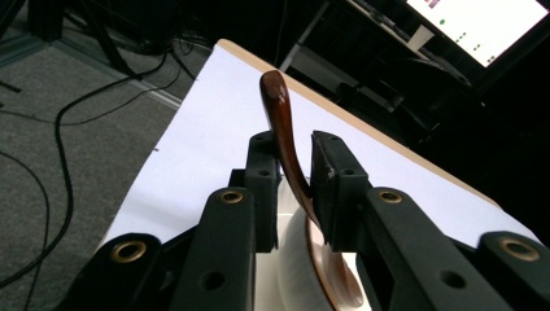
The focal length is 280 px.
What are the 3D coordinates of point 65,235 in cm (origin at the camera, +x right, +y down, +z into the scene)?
(-54.4, 20.7, 72.5)

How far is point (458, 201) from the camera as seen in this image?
1.665 feet

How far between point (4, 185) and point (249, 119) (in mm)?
795

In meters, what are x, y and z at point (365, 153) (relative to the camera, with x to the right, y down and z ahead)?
(0.134, -0.003, 0.419)

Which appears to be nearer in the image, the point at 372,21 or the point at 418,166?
the point at 418,166

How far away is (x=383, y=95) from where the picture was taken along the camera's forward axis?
1865 millimetres

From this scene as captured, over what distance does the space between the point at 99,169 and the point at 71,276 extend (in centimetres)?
33.6

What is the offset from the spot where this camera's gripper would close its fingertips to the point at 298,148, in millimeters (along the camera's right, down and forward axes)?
(18, -10, 213)

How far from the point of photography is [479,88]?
1.53m

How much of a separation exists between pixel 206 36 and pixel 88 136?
3.528ft

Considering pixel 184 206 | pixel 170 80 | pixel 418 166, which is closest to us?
pixel 184 206

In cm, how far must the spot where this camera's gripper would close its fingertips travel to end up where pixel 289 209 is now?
13.0

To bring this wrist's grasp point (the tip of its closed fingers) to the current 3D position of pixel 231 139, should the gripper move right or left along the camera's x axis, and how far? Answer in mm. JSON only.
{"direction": "left", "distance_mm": 52}

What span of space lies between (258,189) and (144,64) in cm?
151.1

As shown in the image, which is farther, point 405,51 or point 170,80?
point 170,80

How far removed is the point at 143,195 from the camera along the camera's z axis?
0.18m

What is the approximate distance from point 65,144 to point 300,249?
100.9 centimetres

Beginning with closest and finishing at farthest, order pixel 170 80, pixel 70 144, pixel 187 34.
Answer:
pixel 70 144
pixel 170 80
pixel 187 34

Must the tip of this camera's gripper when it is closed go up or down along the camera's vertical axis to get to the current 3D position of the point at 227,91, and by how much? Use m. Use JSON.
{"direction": "up", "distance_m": 0.076}

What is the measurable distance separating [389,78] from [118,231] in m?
1.16

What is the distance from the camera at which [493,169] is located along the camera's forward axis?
52.74 inches

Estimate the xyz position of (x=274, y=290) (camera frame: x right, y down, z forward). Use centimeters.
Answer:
(-0.1, 8.9, 18.4)

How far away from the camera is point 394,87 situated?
1.13 meters

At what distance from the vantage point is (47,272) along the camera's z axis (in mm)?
659

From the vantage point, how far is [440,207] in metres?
0.44

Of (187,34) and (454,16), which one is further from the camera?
(187,34)

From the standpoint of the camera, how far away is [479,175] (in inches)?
54.64
